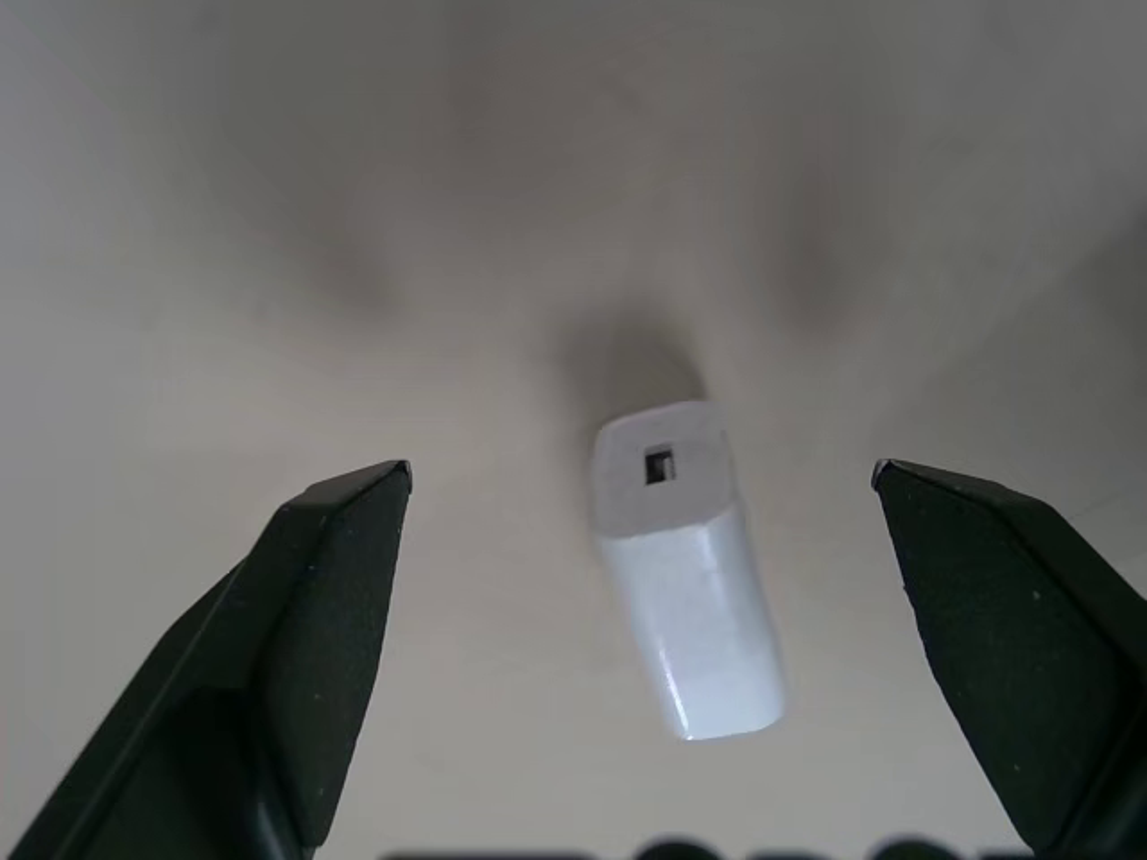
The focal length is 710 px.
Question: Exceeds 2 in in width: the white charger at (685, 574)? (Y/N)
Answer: N

